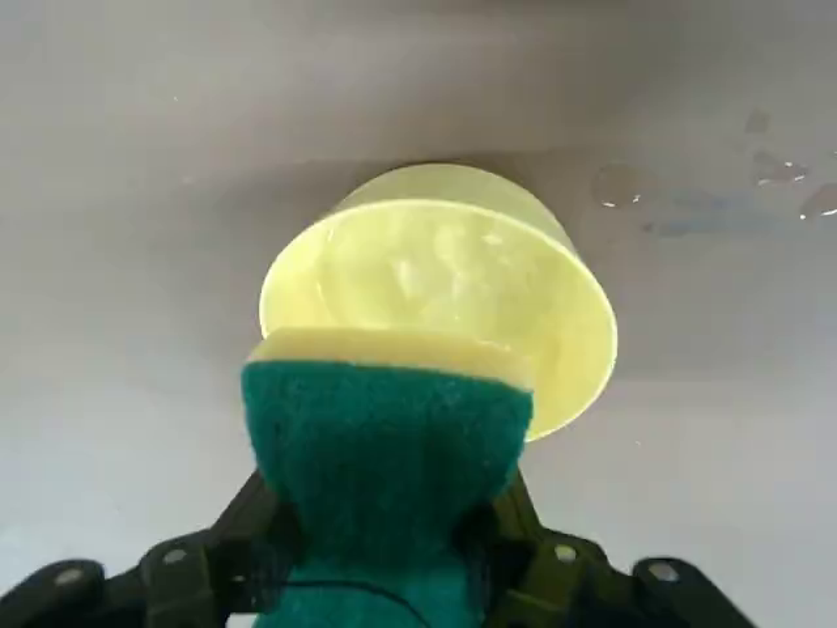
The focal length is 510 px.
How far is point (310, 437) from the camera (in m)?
0.11
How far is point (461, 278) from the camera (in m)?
0.19
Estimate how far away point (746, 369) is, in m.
0.22
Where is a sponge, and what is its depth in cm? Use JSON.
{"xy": [386, 425], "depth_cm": 10.8}
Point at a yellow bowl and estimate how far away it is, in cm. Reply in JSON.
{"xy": [450, 275], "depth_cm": 19.3}
